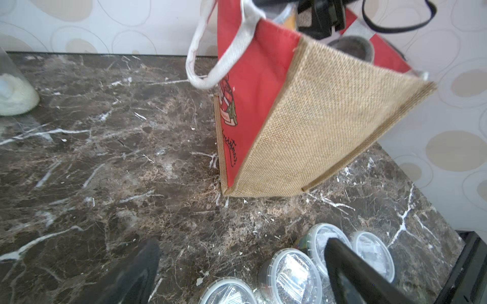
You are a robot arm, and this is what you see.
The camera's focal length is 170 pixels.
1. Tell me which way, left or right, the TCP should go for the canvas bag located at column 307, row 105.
right
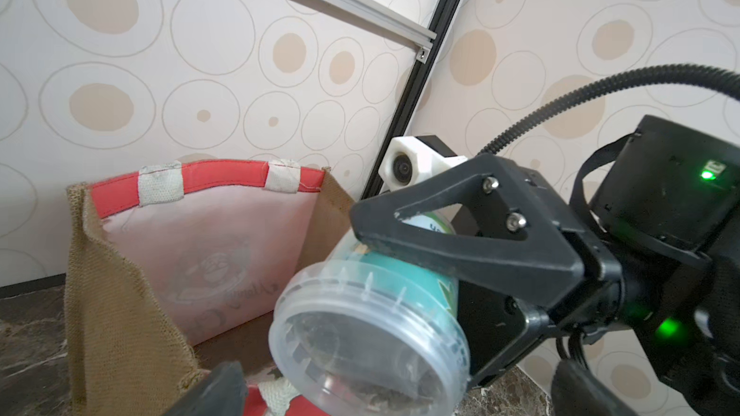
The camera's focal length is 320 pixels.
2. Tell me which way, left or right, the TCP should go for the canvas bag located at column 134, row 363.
left
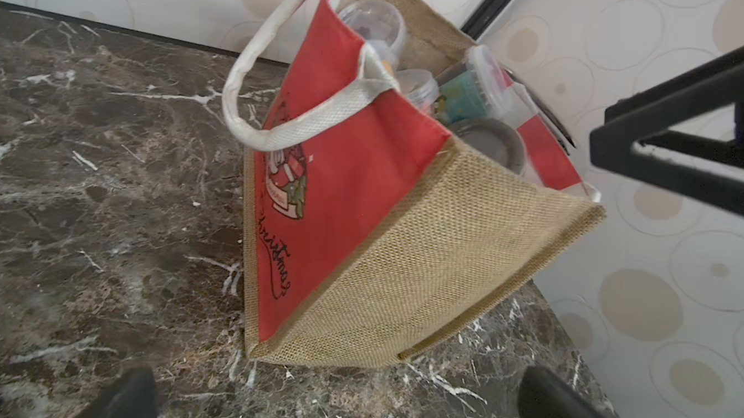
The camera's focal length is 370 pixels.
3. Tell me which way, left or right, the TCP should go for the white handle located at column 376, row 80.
right
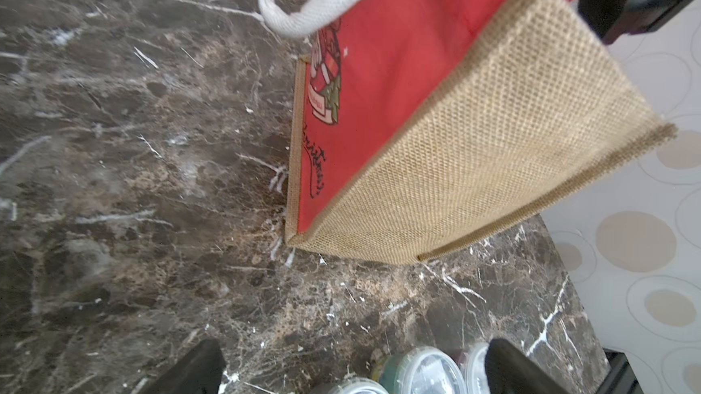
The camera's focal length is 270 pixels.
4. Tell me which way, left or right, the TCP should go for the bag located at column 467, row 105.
right
